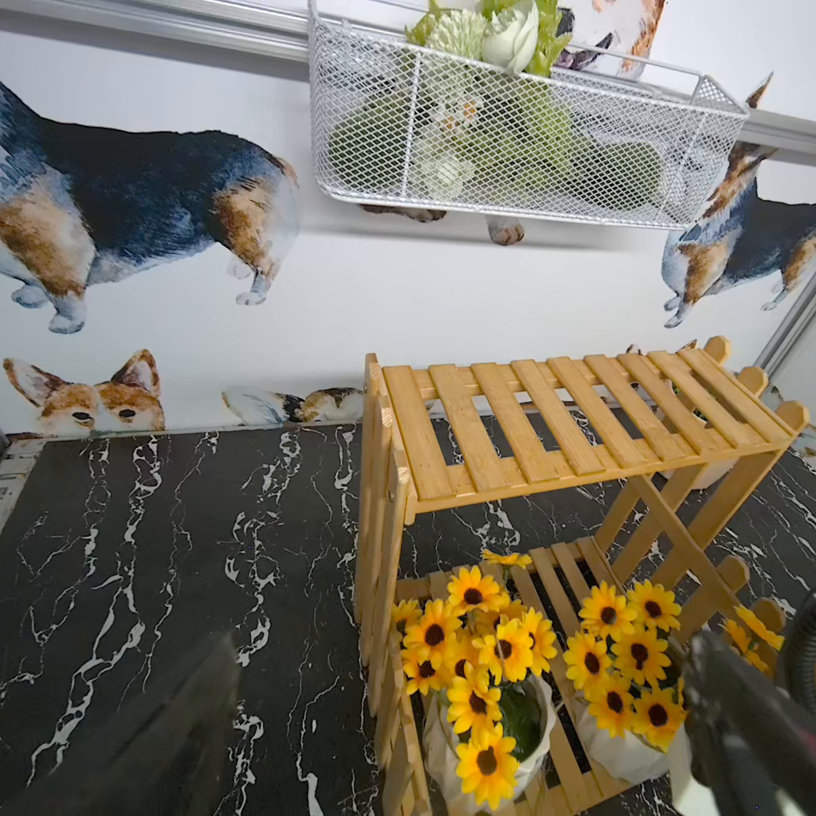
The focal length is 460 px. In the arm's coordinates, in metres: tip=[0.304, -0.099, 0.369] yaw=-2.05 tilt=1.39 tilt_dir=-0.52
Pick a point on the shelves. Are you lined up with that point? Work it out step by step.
Shelves: at (565, 422)
Spot straight below the gripper: below the picture
Error right in the picture ≈ 0.078 m
Error up in the picture ≈ 0.170 m
Picture right, in the arm's axes = (cos(yaw), sin(yaw)) = (cos(-2.05), sin(-2.05)) = (-0.461, -0.887)
Picture up, in the arm's axes = (-sin(yaw), cos(yaw)) = (0.887, -0.461)
Move = error right × picture right + error up × picture up = 0.078 × (-0.461, -0.887) + 0.170 × (0.887, -0.461) = (0.115, -0.148) m
Goal = tip + move = (0.304, -0.099) + (0.115, -0.148) = (0.419, -0.247) m
Length of the move = √(0.115² + (-0.148)²) = 0.187 m
Lined up (within 0.02 m)? 0.187 ≥ 0.02, so no
